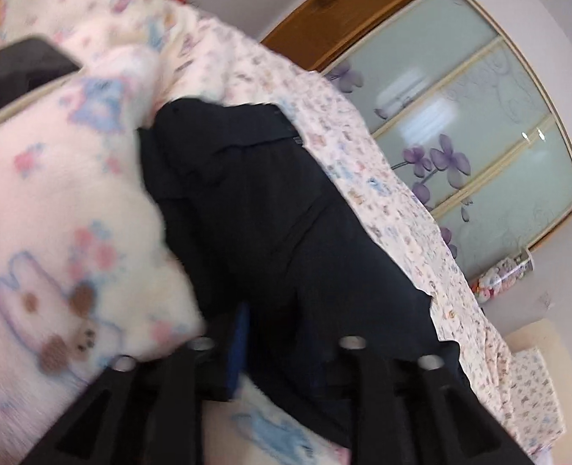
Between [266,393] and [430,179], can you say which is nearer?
[266,393]

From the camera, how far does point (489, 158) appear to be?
1628 mm

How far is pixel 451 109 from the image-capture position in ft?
5.416

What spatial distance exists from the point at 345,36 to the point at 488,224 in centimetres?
207.9

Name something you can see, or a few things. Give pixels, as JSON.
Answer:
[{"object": "printed blanket", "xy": [45, 217]}, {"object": "black pants", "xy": [278, 225]}]

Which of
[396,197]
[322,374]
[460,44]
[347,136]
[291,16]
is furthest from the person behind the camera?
[291,16]

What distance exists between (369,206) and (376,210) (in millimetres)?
28

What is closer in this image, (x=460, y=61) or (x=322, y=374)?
(x=322, y=374)

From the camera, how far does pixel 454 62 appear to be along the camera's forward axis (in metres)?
1.480

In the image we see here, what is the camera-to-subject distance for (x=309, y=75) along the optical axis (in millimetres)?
630

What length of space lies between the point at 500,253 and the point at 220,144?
2.622 m

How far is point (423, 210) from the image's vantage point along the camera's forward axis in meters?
1.169

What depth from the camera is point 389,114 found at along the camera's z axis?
189.9 centimetres

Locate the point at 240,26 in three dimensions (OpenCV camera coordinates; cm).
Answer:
(-46.5, -218.0, 208.4)

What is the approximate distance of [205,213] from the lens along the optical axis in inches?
4.74

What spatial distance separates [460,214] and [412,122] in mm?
893

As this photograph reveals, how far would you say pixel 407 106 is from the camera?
5.946ft

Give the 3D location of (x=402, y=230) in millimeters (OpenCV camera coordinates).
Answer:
(270, -5, 562)
